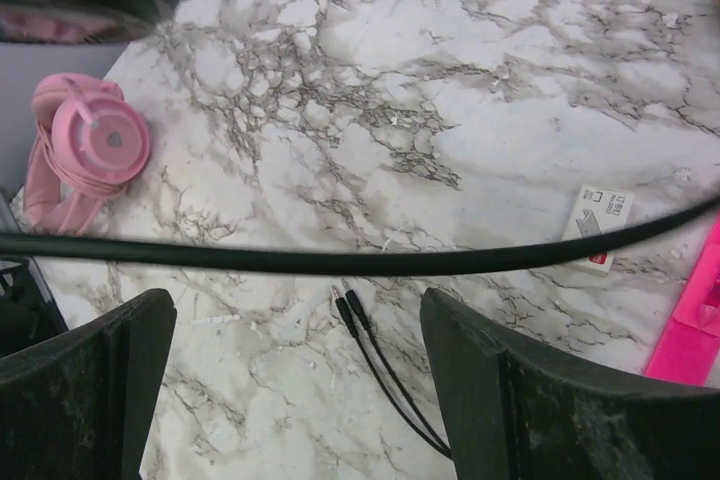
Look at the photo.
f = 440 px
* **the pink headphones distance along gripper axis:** 299 mm.
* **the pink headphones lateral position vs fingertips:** Left 230 mm.
